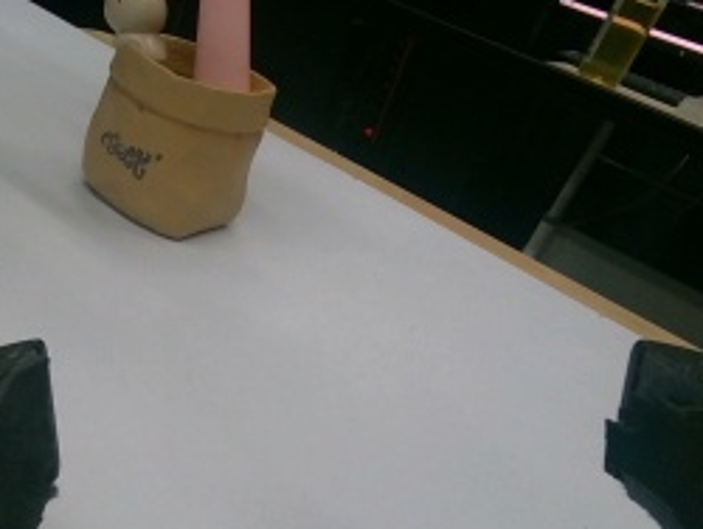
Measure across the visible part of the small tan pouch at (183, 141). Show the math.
Actual size ≈ 7.6 cm
Endpoints: (97, 112), (249, 163)
Apparent size = √((249 − 97)² + (163 − 112)²) = 160 px
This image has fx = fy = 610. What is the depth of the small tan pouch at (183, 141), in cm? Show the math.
Depth = focal length × actual size / apparent size = 610 × 7.6 / 160 = 29.0 cm
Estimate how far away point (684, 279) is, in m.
1.504
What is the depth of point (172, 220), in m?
0.294
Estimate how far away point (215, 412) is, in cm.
21.1
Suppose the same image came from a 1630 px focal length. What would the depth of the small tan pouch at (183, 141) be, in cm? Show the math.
Depth = focal length × actual size / apparent size = 1630 × 7.6 / 160 = 77.4 cm
